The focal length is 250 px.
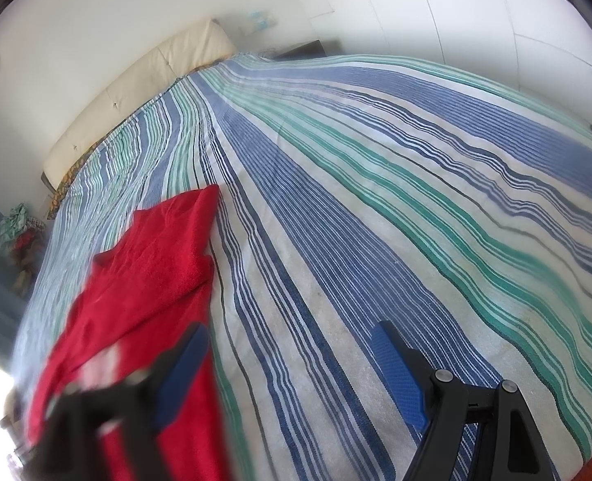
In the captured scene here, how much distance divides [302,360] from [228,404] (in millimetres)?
57

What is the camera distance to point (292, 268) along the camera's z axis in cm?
17.9

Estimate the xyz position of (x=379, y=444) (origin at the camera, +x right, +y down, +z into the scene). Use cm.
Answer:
(4.1, 9.5, 8.5)

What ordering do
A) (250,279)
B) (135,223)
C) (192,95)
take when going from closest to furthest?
(250,279) < (135,223) < (192,95)

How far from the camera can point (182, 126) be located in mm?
846

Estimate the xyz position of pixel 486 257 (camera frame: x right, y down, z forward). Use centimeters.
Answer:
(11.8, 0.8, 12.4)

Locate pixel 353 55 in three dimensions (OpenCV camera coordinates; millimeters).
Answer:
(115, -366, 392)

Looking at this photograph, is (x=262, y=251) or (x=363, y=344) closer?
(x=363, y=344)

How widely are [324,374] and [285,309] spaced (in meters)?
0.052

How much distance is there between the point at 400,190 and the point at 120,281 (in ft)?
1.106

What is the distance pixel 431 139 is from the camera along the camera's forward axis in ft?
0.657

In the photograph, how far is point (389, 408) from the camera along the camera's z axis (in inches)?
3.78

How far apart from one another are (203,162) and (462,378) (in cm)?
42.9

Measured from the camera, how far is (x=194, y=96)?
1.056 metres

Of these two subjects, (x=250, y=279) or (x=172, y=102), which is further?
(x=172, y=102)

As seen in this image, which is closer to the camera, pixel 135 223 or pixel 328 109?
pixel 328 109

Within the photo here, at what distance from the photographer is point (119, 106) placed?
1.135 m

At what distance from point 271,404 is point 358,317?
0.235 ft

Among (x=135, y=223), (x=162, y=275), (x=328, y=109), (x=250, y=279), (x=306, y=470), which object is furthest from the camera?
(x=135, y=223)

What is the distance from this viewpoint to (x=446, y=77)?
8.68 inches

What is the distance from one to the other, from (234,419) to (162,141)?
1.054m

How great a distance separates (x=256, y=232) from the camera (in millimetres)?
224

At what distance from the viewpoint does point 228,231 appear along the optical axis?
248 millimetres
